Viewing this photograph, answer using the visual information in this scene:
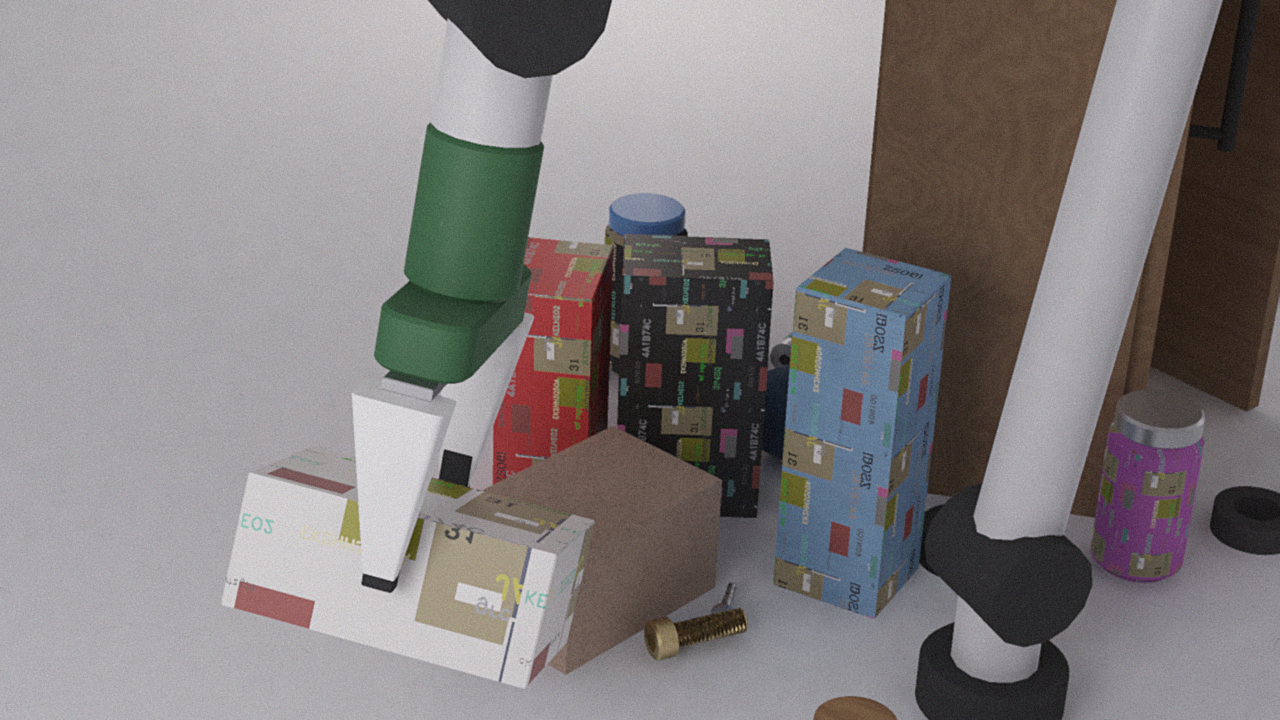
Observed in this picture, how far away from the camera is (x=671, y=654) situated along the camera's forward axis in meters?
1.33

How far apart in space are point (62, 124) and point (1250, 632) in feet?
3.95

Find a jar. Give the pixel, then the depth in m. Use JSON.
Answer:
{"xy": [1148, 485], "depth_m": 1.390}

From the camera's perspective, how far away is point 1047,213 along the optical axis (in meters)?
1.41

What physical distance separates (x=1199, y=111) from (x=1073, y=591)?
49.6 cm

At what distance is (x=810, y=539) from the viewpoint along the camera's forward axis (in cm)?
138.1

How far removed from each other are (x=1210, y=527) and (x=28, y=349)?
871mm

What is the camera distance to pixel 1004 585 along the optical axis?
47.79 inches

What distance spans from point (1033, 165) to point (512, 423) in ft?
1.23

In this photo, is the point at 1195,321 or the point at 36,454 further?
the point at 1195,321

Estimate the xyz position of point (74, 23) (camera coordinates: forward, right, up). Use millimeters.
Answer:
(2301, -590, 351)

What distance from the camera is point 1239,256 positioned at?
1.60m

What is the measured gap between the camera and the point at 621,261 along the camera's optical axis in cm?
160.3

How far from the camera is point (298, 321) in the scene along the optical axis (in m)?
1.72

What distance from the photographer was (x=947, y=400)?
1484mm

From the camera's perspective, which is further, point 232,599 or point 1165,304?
point 1165,304

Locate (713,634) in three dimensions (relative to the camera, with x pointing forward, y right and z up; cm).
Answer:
(134.0, 4.5, -16.7)

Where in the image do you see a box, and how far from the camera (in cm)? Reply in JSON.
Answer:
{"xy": [453, 574], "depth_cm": 103.2}

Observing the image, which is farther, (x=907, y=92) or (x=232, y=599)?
(x=907, y=92)
